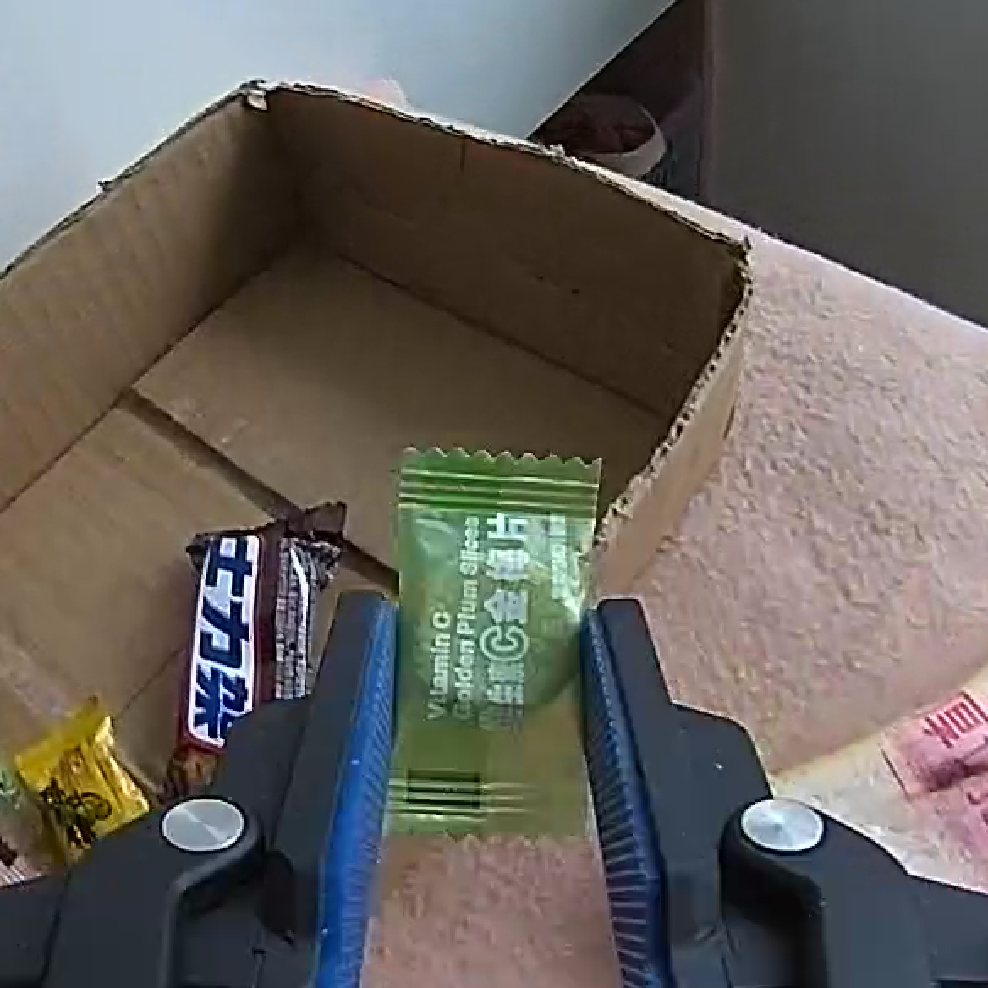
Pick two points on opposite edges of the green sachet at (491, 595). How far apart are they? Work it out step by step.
Actual span: about 4.7 cm
Edge pixels: (478, 833), (500, 452)
Apparent span = sqrt((500 - 478)^2 + (833 - 452)^2) = 382 px
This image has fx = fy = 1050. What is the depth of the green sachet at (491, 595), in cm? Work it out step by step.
Depth = focal length * actual span / apparent span = 1050 * 4.7 / 382 = 12.9 cm
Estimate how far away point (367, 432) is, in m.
0.285
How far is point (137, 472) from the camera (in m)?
0.284
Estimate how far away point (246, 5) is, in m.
0.380
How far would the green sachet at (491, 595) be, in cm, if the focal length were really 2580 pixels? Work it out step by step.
Depth = focal length * actual span / apparent span = 2580 * 4.7 / 382 = 31.7 cm
